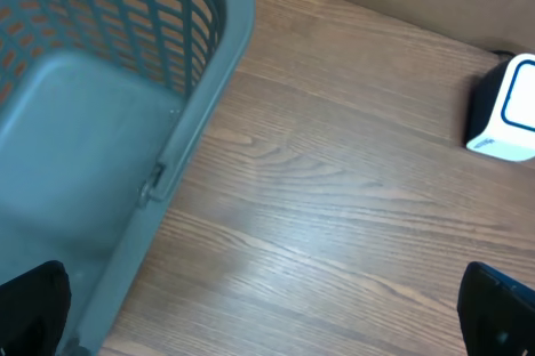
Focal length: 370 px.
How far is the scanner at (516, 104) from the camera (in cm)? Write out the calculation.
Physical size ~ 14.0 cm
Edge pixels: (499, 158), (533, 55)
Size in the image = sqrt((533 - 499)**2 + (158 - 55)**2) = 108 px
Distance = focal length * physical size / size in the image = 370 * 14.0 / 108 = 48.0 cm
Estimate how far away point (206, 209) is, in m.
0.476
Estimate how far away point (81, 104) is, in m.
0.482
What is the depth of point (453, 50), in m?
0.559
